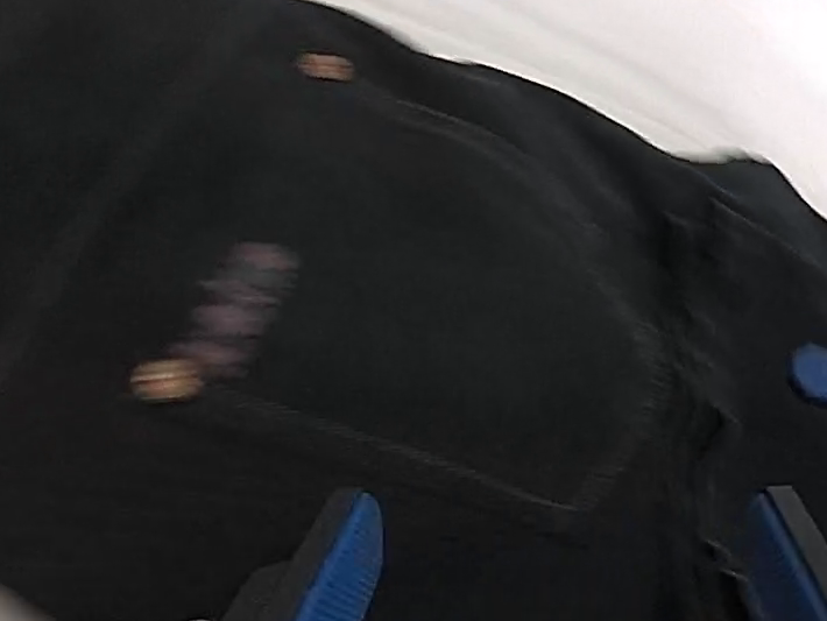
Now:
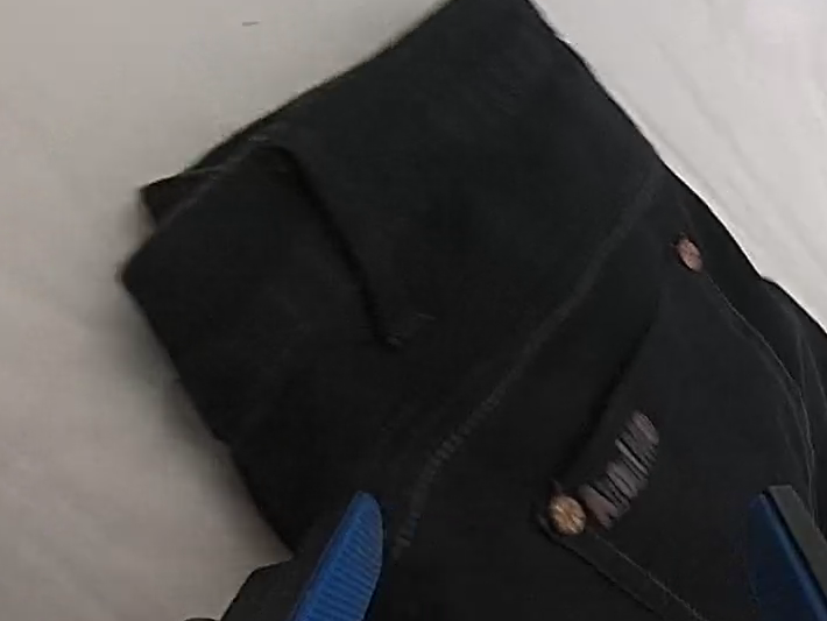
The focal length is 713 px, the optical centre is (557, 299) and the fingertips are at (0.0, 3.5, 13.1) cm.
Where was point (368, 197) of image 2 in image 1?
out of view
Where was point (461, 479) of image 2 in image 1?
[28, 379]
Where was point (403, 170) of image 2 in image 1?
out of view
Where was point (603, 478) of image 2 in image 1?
[199, 325]
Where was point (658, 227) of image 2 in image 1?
[271, 55]
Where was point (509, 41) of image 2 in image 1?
out of view
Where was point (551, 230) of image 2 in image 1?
[109, 101]
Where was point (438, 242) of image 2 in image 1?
out of view
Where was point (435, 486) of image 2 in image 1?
out of view
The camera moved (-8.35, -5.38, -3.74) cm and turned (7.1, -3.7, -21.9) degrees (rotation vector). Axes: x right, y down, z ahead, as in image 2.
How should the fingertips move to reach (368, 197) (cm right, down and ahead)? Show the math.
Same point in image 1: out of view, so can't triangulate
Estimated depth ≈ 17.0 cm
Right of the camera ≈ -4.7 cm
Down from the camera ≈ -2.5 cm
Offset = (right, down, depth) − fingertips = (-4.7, -2.5, 17.0) − (0.0, 3.5, 13.1) = (-4.7, -6.0, 3.9) cm
Between the fingers? no
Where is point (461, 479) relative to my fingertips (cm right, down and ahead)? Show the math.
Same point in image 1: (28, 379)
Lens distortion: too large to triangulate
Estimated depth ≈ 16.7 cm
Right of the camera = (x − centre x) × depth ÷ focal length = (461 − 557) × 16.7 ÷ 713 = -2.2 cm
Down from the camera = (y − centre y) × depth ÷ focal length = (479 − 299) × 16.7 ÷ 713 = 4.2 cm
Offset = (right, down, depth) − fingertips = (-2.2, 4.2, 16.7) − (0.0, 3.5, 13.1) = (-2.2, 0.7, 3.6) cm
Between the fingers? no
